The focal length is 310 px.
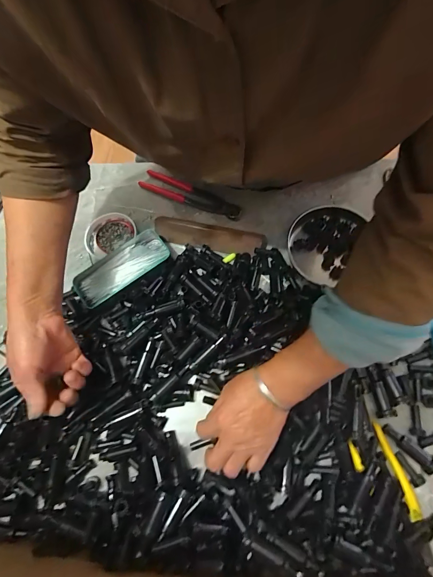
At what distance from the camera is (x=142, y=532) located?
1.115 ft

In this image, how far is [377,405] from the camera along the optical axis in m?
0.411

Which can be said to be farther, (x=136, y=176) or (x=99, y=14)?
(x=136, y=176)

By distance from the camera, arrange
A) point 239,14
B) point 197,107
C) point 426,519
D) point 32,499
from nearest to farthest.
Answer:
1. point 239,14
2. point 197,107
3. point 426,519
4. point 32,499

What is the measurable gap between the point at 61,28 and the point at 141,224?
0.378 meters

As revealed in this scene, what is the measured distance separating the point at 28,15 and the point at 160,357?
1.220 ft

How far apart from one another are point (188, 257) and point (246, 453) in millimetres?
283

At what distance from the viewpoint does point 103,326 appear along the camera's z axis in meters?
0.478

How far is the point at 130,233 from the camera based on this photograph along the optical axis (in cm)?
54.3

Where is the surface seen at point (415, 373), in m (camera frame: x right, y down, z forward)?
(0.267, 0.114, 0.416)

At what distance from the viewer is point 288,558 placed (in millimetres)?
320

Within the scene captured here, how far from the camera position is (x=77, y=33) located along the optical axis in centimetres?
18.7

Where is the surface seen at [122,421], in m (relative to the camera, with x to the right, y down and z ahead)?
(-0.128, 0.180, 0.419)

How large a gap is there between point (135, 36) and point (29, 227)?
0.832ft

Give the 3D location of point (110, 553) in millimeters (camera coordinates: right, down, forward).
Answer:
(-118, 294, 343)

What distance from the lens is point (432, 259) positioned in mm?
226

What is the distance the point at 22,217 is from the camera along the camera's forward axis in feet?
1.176

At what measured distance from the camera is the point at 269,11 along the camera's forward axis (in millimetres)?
169

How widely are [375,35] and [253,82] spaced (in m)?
0.073

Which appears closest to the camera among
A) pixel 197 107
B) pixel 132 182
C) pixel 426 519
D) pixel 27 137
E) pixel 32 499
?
pixel 197 107

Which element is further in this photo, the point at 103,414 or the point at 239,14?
the point at 103,414

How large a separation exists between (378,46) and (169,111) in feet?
0.454

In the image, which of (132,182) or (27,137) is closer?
(27,137)
